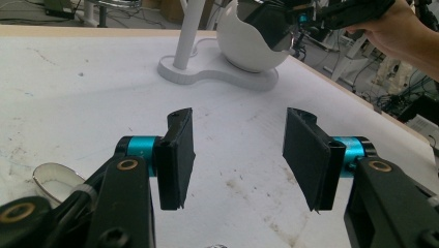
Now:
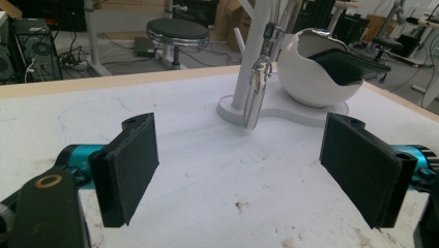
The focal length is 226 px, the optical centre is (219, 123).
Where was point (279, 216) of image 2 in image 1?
[222, 162]
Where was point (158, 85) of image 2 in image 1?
[88, 40]
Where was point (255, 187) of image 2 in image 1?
[200, 139]
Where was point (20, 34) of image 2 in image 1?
out of view
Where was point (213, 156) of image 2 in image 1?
[157, 112]
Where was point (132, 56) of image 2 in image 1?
[41, 14]
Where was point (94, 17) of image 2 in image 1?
out of view
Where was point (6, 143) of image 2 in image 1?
out of view
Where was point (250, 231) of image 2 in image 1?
[197, 176]
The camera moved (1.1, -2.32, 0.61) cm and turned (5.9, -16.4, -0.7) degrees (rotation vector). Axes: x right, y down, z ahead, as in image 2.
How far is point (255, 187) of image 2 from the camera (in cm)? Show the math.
In image 1: (200, 139)
Lens distortion: small
Without the rotation = (200, 139) rotated by (-5.9, 16.4, 0.7) degrees = (265, 163)
Shift in y = 163 - 187 = -24 px
Pixels from centre = 163 - 123 = 40 px
Depth = (focal length * move down - pixels from centre * move ahead) / shift = (226 * (-2.32) - 40 * 0.61) / (-24) = (-524.32 - 24.4) / (-24) = -548.72 / (-24) = 22.9 cm
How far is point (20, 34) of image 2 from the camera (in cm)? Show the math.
In image 1: out of view, so can't triangulate
Depth ≈ 117.5 cm
